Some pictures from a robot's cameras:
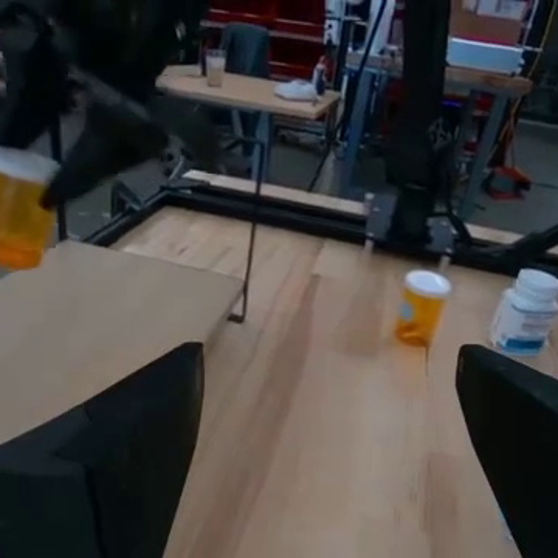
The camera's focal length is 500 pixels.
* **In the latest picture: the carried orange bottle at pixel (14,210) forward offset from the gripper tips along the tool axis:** 20 centimeters
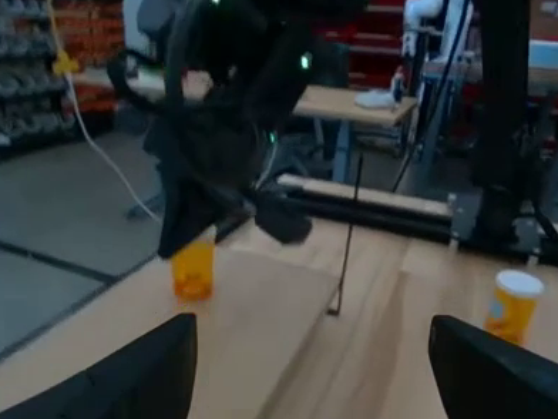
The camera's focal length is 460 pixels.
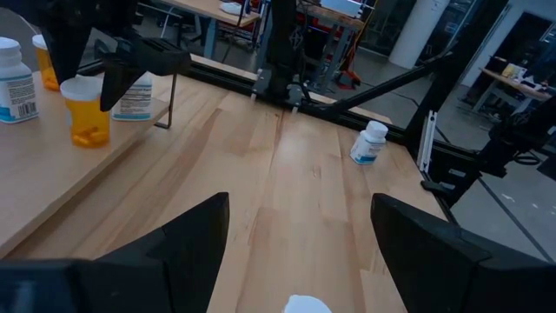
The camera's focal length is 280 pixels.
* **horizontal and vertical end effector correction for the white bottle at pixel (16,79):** Left: 29 centimeters, up: 3 centimeters
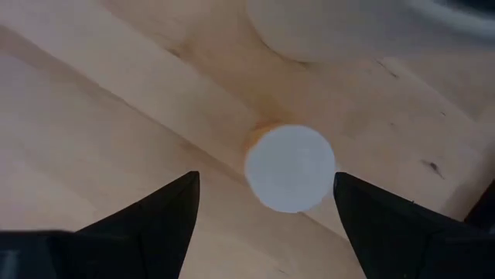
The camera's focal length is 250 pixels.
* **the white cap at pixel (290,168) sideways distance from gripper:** Right: 1 centimeter
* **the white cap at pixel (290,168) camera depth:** 13 centimeters
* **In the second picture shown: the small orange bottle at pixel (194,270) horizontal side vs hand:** Left
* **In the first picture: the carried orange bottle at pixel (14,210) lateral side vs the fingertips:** Left
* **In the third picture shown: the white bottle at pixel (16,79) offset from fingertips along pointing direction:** 21 centimeters
